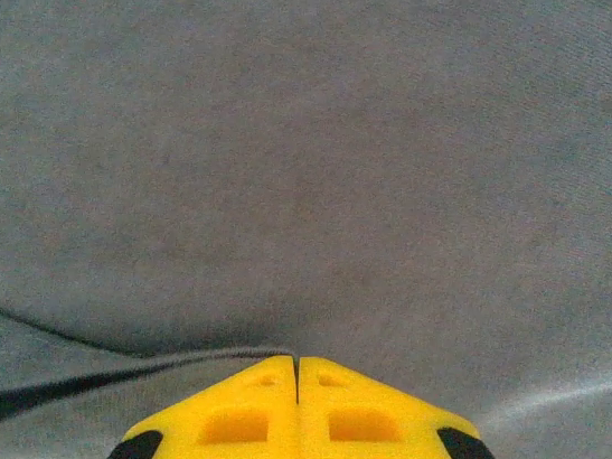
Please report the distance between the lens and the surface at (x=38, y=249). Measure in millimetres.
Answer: 102 millimetres
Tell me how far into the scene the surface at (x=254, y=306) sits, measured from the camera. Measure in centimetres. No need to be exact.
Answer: 11 centimetres
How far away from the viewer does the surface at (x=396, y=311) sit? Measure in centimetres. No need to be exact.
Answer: 11 centimetres
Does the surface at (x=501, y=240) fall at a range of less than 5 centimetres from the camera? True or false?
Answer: False
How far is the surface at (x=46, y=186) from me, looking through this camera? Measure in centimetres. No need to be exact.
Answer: 10 centimetres
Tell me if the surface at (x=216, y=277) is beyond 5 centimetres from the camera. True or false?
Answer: True
